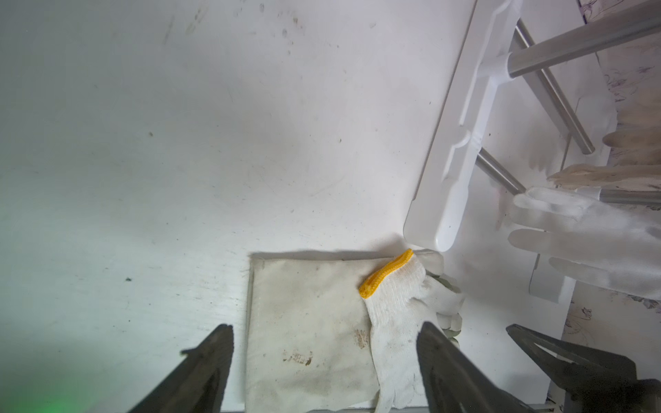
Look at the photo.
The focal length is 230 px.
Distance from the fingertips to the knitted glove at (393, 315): 18.0 cm.
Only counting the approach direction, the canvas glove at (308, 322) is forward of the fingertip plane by 7.8 cm.
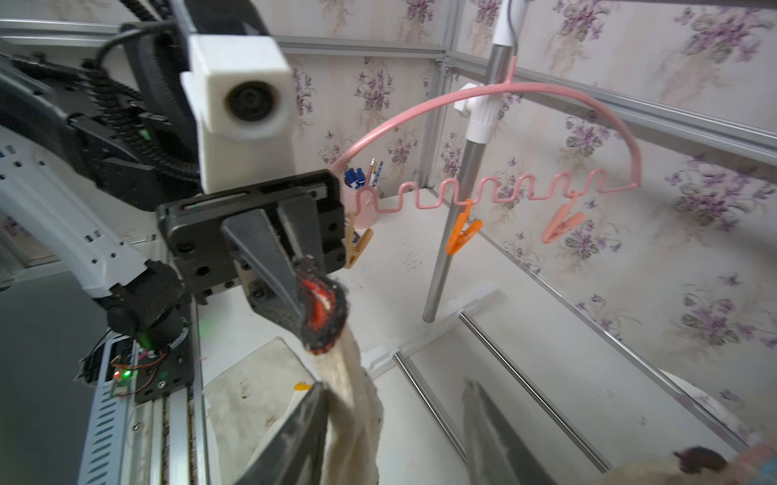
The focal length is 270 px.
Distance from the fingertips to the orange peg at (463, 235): 29.2 cm.
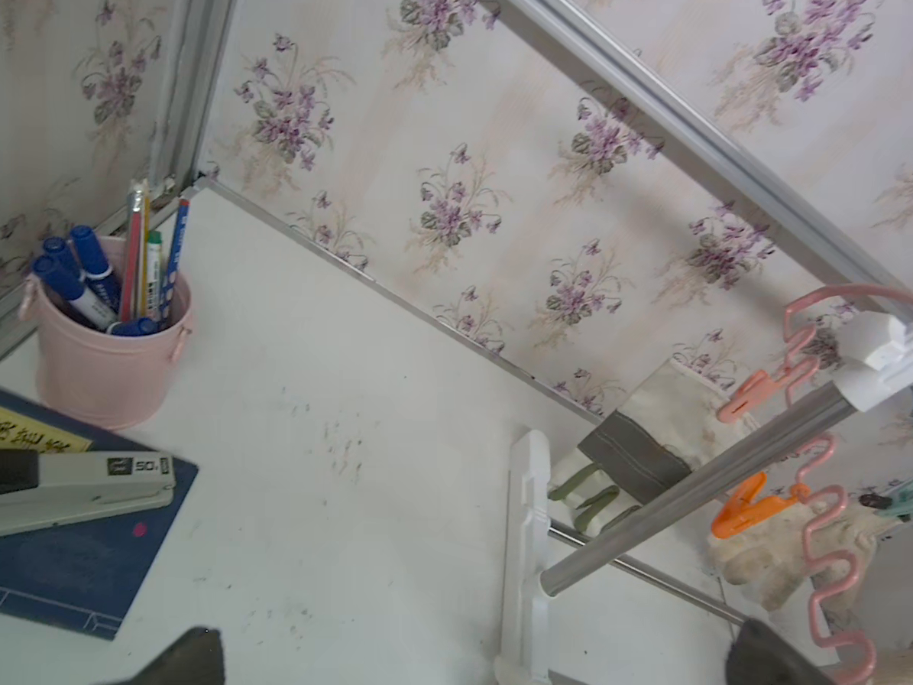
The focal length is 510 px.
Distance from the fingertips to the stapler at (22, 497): 36.9 cm.
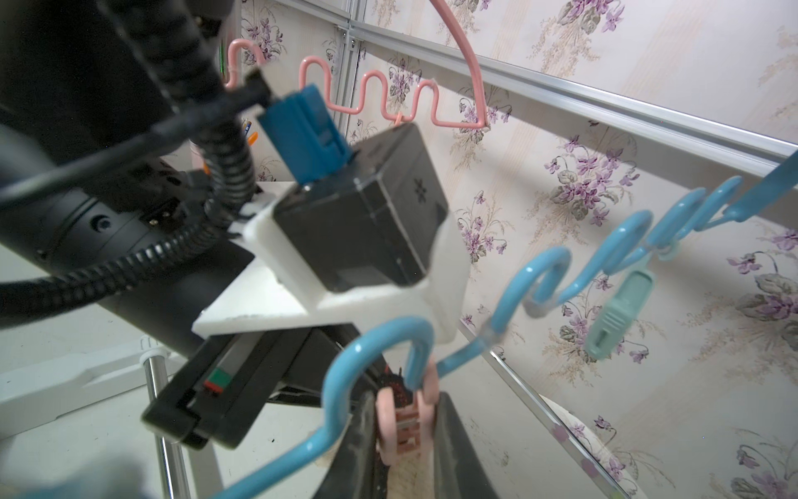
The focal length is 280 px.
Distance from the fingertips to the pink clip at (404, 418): 1.3 cm.
